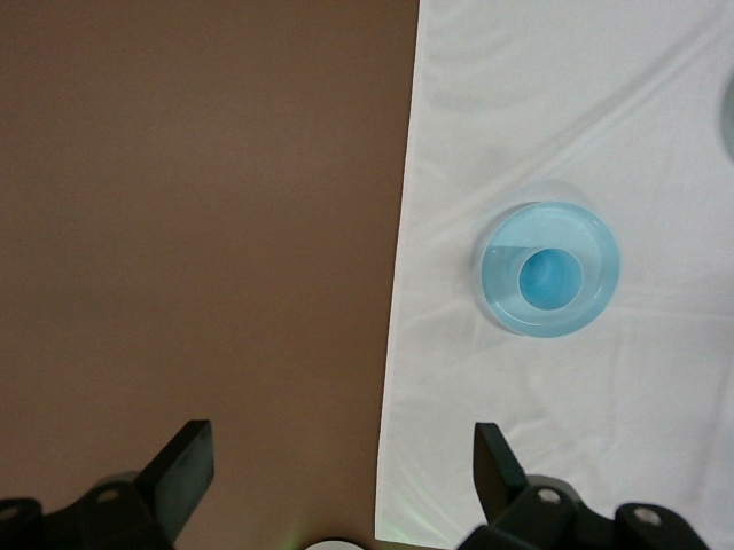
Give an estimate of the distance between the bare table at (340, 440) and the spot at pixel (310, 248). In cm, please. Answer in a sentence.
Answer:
In the real scene, the bare table at (340, 440) and the spot at pixel (310, 248) are separated by 28.8 centimeters, point to point.
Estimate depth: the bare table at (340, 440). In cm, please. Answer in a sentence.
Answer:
Looking through the camera, the bare table at (340, 440) is about 65.7 centimeters away.
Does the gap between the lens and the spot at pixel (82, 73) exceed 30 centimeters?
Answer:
yep
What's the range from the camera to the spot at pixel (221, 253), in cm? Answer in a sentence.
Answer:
Seen from the camera, the spot at pixel (221, 253) lies at a depth of 61.1 centimeters.
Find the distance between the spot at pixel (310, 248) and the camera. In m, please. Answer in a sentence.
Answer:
From the lens, the spot at pixel (310, 248) is about 0.606 meters away.
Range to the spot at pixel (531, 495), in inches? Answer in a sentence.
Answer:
Relative to the camera, the spot at pixel (531, 495) sits at a depth of 4.2 inches.
